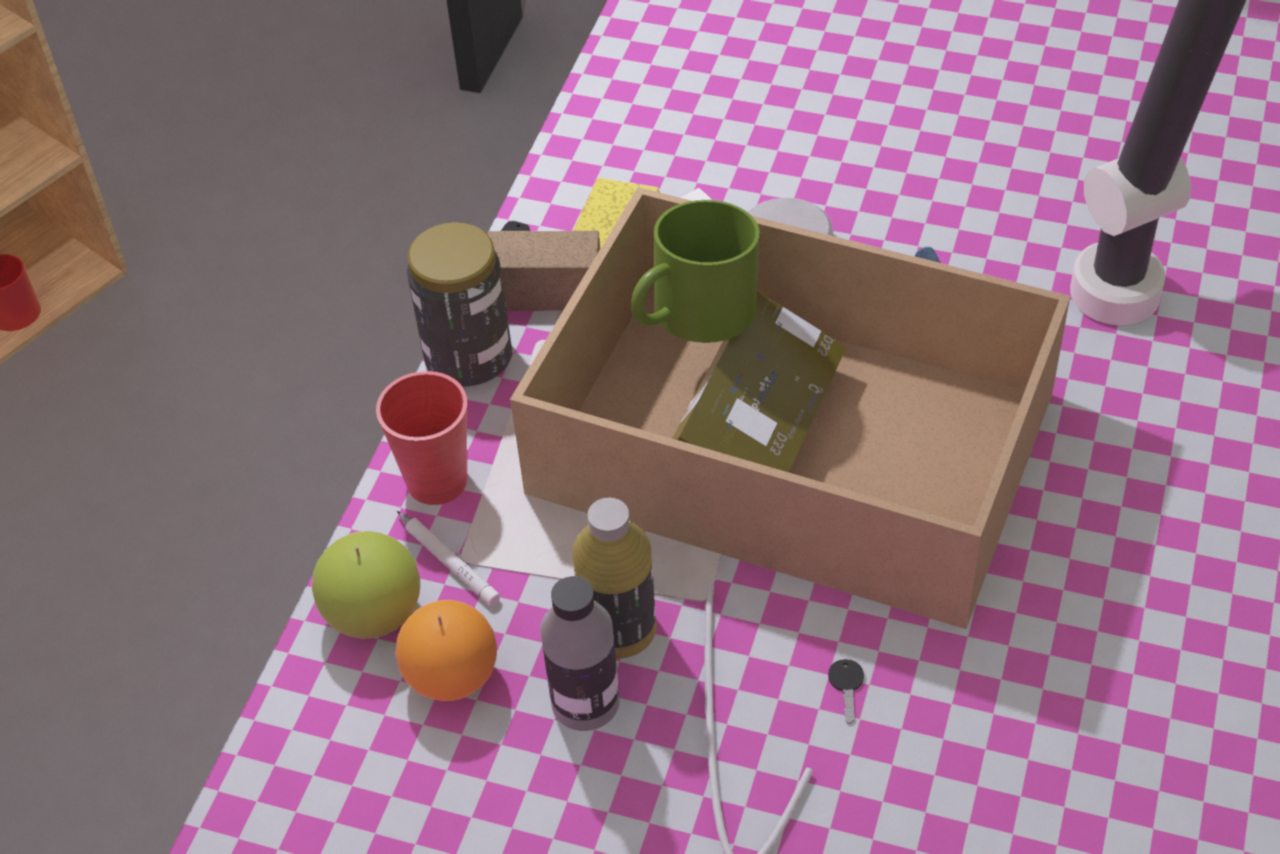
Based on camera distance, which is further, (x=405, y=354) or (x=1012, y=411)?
(x=405, y=354)

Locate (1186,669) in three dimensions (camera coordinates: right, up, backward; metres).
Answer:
(0.416, -0.185, -1.442)

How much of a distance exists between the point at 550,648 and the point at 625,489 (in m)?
0.20

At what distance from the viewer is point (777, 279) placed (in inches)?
64.73

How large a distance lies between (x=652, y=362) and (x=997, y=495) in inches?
14.67

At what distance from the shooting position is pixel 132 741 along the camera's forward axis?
97.77 inches

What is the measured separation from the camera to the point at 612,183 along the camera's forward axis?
1778 millimetres

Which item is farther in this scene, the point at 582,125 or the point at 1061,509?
the point at 582,125

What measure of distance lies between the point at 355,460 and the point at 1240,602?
157.3 centimetres

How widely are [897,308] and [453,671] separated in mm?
500

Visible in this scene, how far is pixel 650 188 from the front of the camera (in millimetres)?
1772

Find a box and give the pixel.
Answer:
(763,389)

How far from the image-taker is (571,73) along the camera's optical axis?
1.93 metres

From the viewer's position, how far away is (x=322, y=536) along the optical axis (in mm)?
2688

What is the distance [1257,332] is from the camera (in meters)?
1.66

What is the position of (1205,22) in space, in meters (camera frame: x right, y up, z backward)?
(0.418, 0.299, -1.399)

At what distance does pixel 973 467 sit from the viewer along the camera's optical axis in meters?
1.57

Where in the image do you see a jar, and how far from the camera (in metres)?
(459, 303), 1.575 metres

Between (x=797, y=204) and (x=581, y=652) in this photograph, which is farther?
(x=797, y=204)
